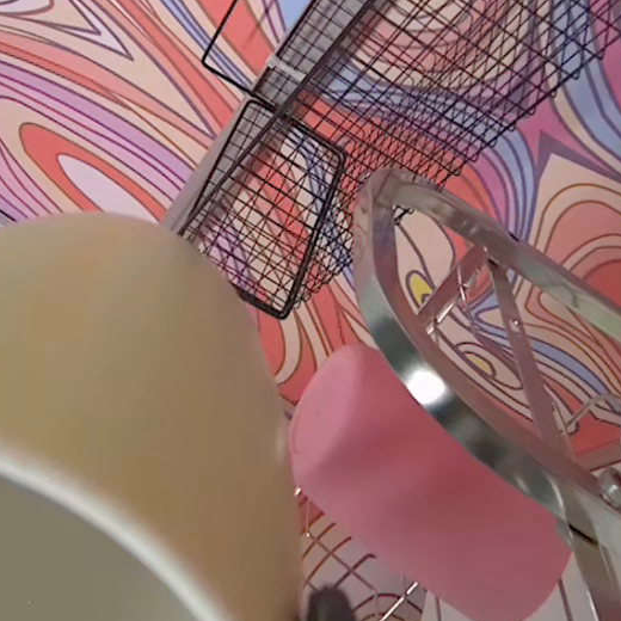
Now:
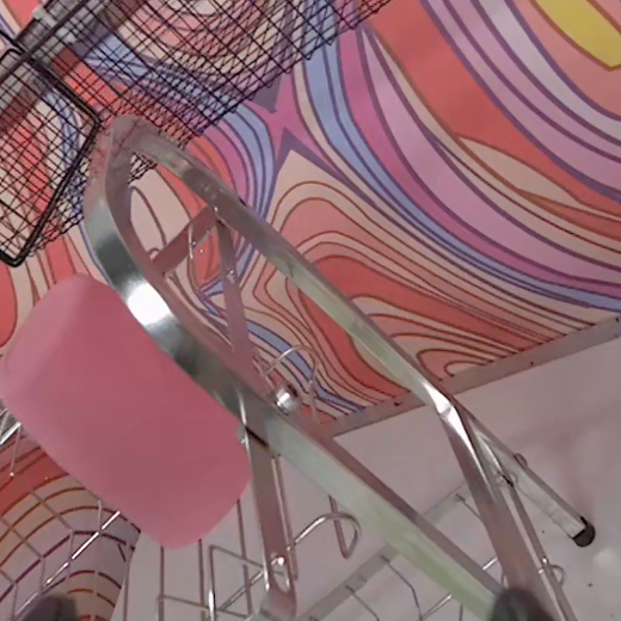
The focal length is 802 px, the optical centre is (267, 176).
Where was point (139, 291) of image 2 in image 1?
[420, 375]
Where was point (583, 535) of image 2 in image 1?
out of view
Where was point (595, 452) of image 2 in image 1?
out of view
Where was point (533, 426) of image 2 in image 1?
out of view
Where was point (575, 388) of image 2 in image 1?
out of view
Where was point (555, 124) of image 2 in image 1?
out of view
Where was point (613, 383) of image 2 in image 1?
out of view
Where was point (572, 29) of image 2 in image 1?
out of view
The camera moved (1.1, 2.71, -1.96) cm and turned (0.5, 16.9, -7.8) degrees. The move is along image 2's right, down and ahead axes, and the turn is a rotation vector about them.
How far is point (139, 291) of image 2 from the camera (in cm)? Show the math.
In image 1: (420, 375)
Lens distortion: small, but non-square pixels can throw off triangulation
Depth ≈ 26.0 cm
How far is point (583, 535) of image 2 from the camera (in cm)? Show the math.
In image 1: out of view, so can't triangulate
Depth ≈ 52.7 cm
